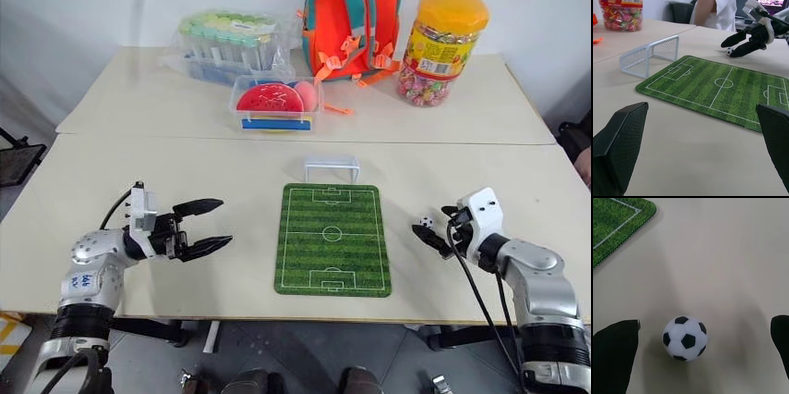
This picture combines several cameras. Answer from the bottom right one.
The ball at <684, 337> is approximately 2.3 cm in width.
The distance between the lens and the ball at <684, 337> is 9.6 cm.
